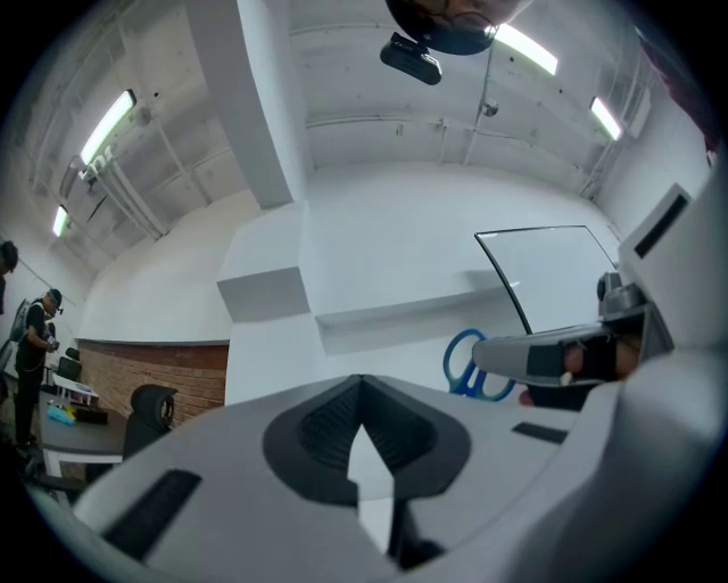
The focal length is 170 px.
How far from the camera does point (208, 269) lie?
96.8cm

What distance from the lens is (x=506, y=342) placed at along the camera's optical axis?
0.094m

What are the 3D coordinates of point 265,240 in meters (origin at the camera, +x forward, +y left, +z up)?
(0.725, 0.465, 0.236)

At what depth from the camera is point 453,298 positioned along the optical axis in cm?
77.7

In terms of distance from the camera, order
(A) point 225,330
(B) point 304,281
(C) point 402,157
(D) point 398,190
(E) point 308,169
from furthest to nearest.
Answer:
(C) point 402,157, (E) point 308,169, (D) point 398,190, (A) point 225,330, (B) point 304,281

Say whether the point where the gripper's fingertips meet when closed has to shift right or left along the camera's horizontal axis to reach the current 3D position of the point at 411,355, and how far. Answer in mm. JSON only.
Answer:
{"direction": "right", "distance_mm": 212}

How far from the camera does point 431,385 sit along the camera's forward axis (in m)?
0.690

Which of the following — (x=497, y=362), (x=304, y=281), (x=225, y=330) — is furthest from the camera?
(x=225, y=330)

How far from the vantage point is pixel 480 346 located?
0.118 meters

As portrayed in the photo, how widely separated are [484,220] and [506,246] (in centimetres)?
50.7

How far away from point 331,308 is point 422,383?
0.532 meters

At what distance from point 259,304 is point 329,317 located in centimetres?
30.9

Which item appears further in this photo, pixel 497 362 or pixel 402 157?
pixel 402 157

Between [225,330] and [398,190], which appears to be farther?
[398,190]

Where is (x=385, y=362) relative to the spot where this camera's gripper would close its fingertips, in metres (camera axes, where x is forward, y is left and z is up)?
(0.646, -0.087, -0.279)

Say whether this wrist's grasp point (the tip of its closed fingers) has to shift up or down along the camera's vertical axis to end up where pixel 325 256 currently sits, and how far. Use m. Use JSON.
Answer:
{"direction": "up", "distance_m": 0.235}

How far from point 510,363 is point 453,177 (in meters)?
1.924

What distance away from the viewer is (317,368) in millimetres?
627

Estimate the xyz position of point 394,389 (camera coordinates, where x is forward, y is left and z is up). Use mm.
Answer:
(86, -16, -55)

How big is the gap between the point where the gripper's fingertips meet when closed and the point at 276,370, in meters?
0.633

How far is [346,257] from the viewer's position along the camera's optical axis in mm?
878

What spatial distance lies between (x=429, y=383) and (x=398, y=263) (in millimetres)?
589

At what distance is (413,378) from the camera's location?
0.711 meters

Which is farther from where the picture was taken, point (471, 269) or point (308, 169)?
point (308, 169)

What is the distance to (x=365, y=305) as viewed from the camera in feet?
2.411

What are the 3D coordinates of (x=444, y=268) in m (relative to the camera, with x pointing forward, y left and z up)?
(0.825, -0.407, 0.116)

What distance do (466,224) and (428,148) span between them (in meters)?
1.168
